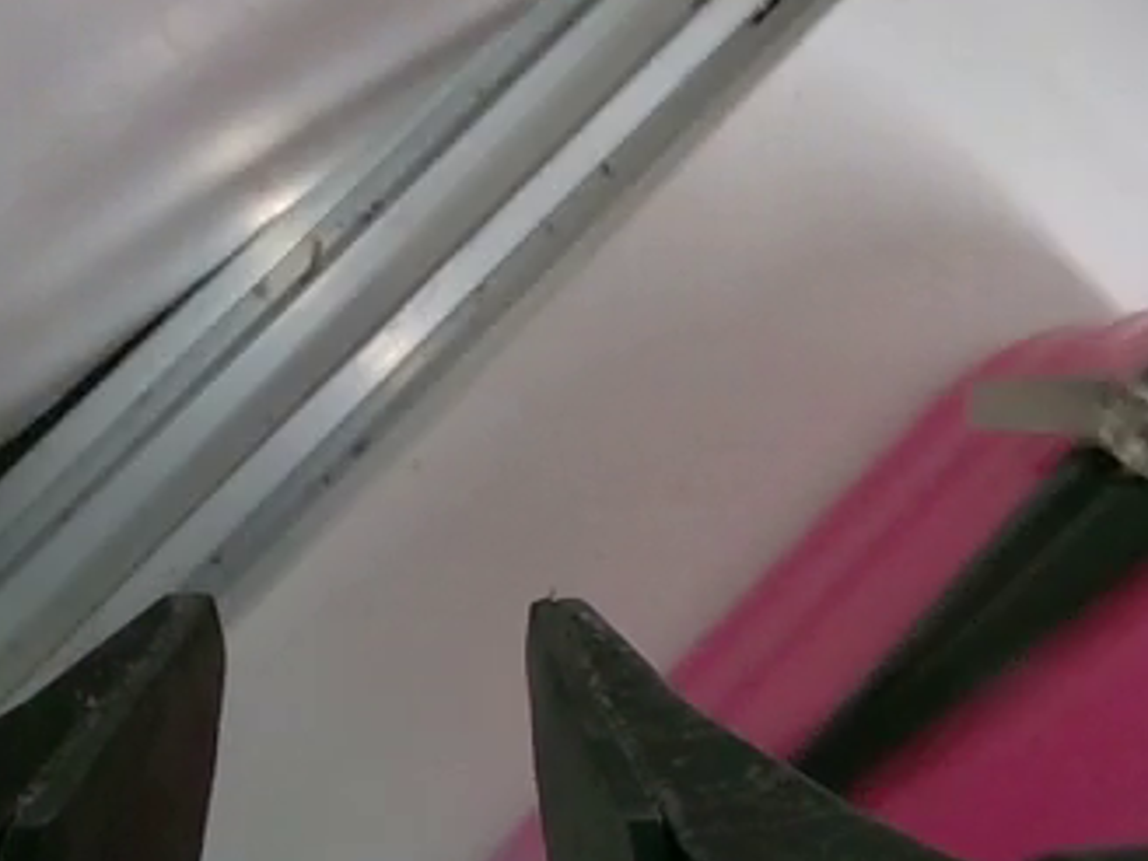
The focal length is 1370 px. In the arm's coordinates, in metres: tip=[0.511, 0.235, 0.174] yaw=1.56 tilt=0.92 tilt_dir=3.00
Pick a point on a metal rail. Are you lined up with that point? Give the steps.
Metal rail: pixel (449, 243)
Spot straight below the gripper: (282, 555)
Offset right in the image ≈ 0.038 m
Offset up in the image ≈ 0.071 m
Image right, in the arm's axes = (cos(yaw), sin(yaw)) = (cos(1.56), sin(1.56)) = (0.011, 1.000)
Image up, in the arm's axes = (-sin(yaw), cos(yaw)) = (-1.000, 0.011)
Move = offset right × image right + offset up × image up = 0.038 × (0.011, 1.000) + 0.071 × (-1.000, 0.011) = (-0.071, 0.039) m
New position = tip + move = (0.511, 0.235) + (-0.071, 0.039) = (0.440, 0.274) m
Length of the move = √((-0.071)² + 0.039²) = 0.081 m
Lined up (within 0.02 m)? 0.081 ≥ 0.02, so no
